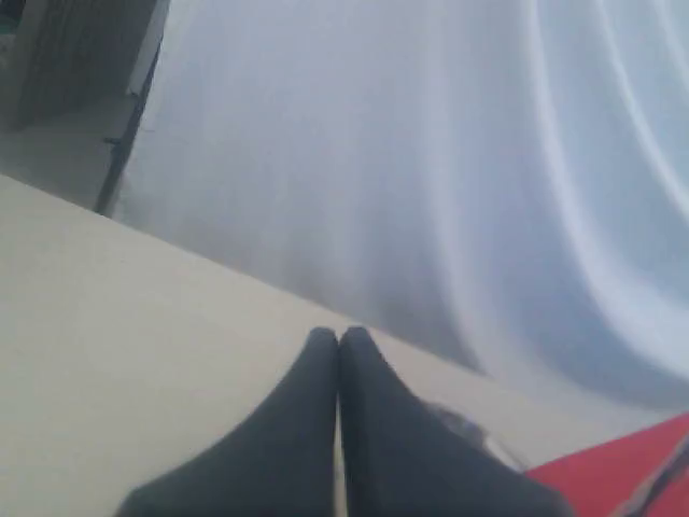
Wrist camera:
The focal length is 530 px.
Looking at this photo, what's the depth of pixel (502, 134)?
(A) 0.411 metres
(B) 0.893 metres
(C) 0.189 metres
B
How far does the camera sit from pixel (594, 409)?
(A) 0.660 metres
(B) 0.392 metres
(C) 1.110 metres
C
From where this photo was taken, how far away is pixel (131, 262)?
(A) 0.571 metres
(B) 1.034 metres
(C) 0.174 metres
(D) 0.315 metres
A
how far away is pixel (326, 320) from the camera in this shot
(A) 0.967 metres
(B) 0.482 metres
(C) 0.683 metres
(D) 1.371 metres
C
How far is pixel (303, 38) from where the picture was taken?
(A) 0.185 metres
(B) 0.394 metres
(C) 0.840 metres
C
